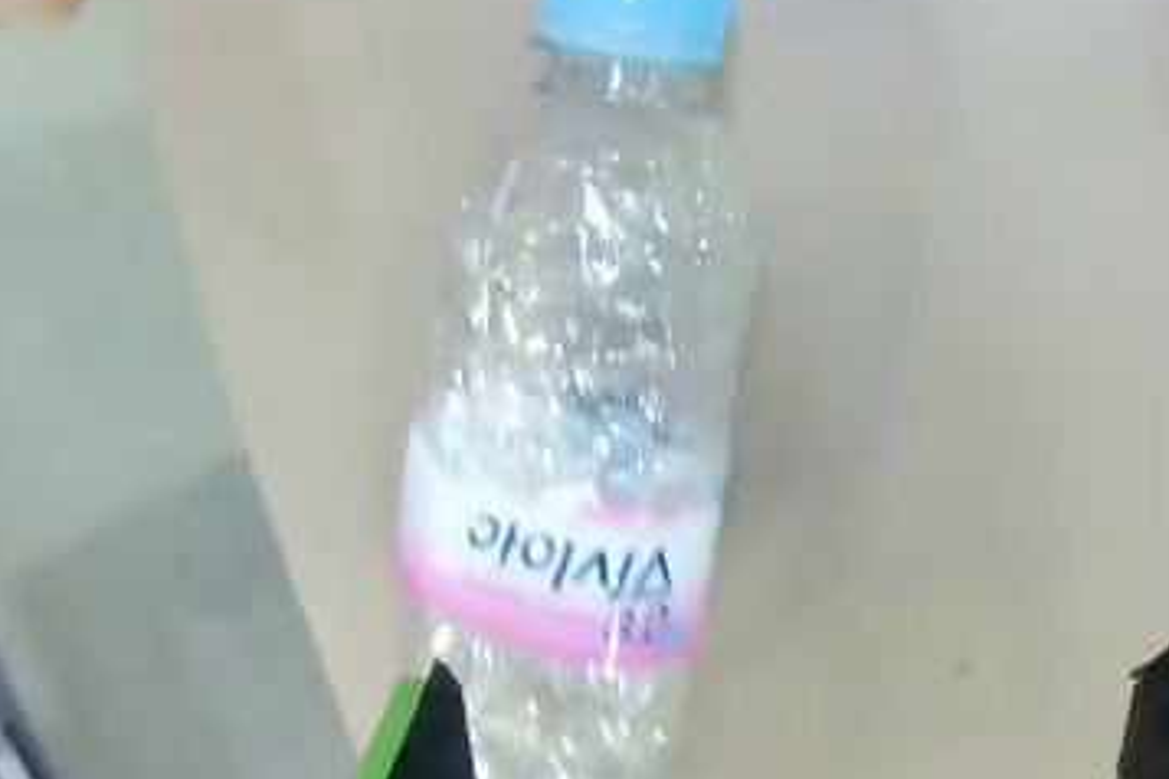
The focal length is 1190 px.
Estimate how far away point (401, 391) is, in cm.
24.0
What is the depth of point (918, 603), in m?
0.24
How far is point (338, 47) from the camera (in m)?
0.22
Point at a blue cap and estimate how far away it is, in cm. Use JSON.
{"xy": [610, 1], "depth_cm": 17.5}
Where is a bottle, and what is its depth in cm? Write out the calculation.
Pixel: (568, 466)
Edges: (431, 388), (726, 429)
Apparent span = √((726 − 431)² + (429 − 388)²) = 298 px
Physical span ≈ 5.1 cm
Depth = focal length × physical span ÷ apparent span = 1190 × 5.1 ÷ 298 = 20.4 cm
